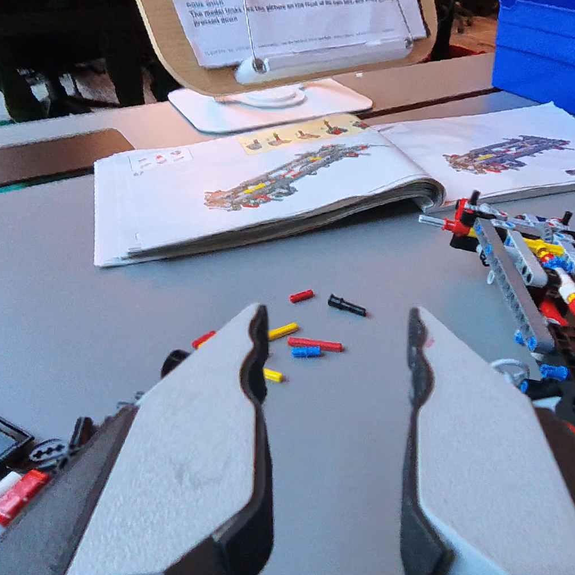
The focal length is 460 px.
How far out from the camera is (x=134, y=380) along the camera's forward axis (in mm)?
246

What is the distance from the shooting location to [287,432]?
0.21 m

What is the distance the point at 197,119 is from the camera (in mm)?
569

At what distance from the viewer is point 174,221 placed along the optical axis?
370 millimetres
